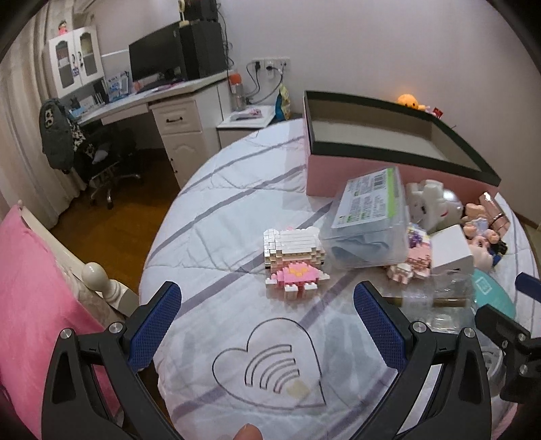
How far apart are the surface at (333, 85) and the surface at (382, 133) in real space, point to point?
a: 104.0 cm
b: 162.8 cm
a
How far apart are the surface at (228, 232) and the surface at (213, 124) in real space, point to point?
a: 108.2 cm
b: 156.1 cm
a
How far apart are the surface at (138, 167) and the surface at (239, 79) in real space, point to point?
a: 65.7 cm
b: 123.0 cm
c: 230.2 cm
b
